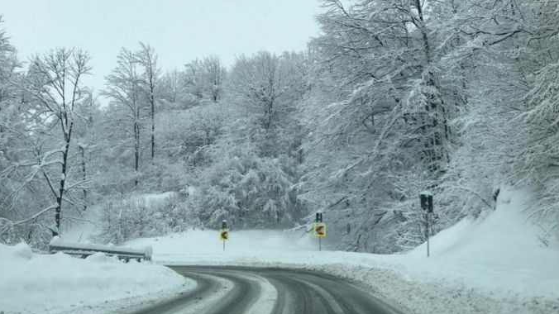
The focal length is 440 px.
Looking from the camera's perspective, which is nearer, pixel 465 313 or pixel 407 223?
pixel 465 313

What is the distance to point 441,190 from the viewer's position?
60.1 ft

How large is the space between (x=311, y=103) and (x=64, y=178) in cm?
1500

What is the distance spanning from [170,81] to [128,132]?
15.5 meters

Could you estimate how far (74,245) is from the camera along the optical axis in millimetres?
14277

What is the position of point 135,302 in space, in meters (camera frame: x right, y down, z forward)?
(-2.90, 2.91, 8.78)

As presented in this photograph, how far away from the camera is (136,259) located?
17.9 m

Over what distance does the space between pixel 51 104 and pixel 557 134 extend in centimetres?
2584

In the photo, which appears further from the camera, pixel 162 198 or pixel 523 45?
pixel 162 198

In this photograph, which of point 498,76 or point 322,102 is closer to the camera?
point 498,76

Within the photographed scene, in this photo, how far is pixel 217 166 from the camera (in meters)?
33.0

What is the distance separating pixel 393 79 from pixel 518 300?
1594 cm

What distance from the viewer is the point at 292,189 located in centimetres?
3244

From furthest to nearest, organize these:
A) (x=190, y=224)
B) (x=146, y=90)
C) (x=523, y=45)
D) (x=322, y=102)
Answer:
(x=146, y=90)
(x=190, y=224)
(x=322, y=102)
(x=523, y=45)

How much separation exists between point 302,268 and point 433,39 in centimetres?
1256

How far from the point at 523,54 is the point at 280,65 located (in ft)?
83.8

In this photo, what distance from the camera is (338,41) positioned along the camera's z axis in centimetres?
2200

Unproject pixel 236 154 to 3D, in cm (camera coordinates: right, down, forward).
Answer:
(-333, -16, 3339)

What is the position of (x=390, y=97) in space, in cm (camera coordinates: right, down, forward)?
(559, -297, 2194)

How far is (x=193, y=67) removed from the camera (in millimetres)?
56151

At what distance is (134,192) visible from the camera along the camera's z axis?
3634 cm

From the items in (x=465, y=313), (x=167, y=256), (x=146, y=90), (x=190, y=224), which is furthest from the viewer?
(x=146, y=90)

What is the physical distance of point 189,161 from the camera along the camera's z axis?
3977 cm
